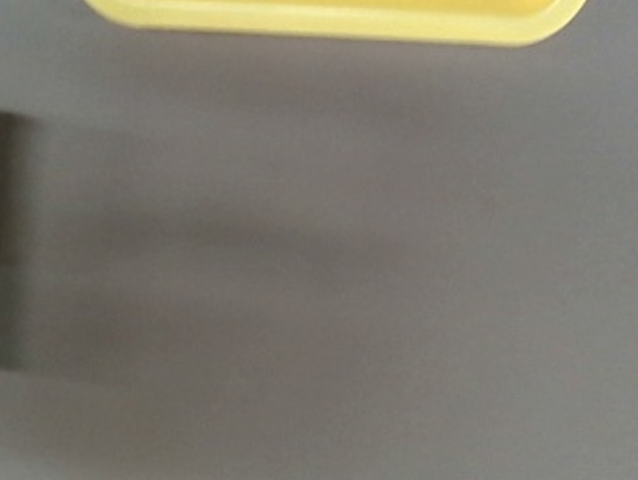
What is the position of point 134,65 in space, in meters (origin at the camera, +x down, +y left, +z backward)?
(-0.096, 0.102, -0.424)

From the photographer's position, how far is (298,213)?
46.6cm

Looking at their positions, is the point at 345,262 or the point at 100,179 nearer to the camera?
the point at 100,179

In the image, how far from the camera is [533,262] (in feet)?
1.612

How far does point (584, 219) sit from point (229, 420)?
255 millimetres

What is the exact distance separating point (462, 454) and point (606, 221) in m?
0.181

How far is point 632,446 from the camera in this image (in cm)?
55.0

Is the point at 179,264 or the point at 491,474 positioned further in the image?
the point at 491,474

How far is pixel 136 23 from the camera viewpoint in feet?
1.279

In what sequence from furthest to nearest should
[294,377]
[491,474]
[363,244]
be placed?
[491,474]
[294,377]
[363,244]

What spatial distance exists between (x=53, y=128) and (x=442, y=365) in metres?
0.282

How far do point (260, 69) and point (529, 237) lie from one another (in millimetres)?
191

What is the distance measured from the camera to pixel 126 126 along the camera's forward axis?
43.6cm

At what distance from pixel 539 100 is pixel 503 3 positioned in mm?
63

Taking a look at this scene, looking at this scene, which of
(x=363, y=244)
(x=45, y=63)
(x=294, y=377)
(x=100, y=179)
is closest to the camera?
(x=45, y=63)

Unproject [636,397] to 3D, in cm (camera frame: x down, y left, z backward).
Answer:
(10.3, -20.6, -53.5)

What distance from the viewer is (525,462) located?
21.57 inches

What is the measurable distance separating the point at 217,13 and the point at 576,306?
0.936 ft

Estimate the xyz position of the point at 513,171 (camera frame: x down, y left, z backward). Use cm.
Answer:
(-4.0, -11.2, -46.8)

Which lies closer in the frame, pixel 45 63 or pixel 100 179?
pixel 45 63

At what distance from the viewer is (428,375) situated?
516 mm

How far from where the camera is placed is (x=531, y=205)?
477 mm

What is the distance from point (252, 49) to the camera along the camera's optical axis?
0.427m
